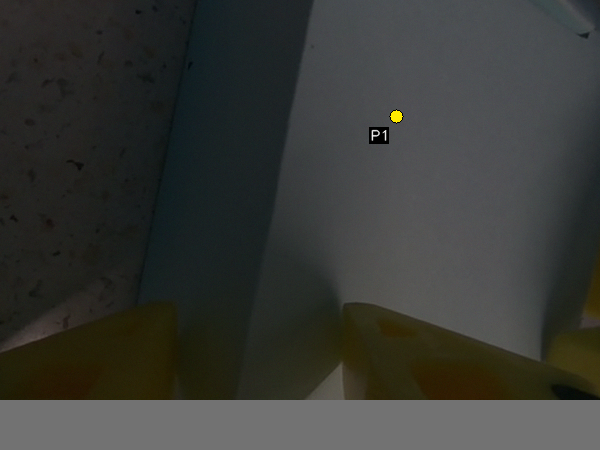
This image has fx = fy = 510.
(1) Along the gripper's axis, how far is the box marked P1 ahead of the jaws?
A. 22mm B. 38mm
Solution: A.
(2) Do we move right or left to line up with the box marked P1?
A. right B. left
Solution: A.
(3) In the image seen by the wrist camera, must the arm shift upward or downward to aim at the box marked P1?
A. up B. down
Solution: A.
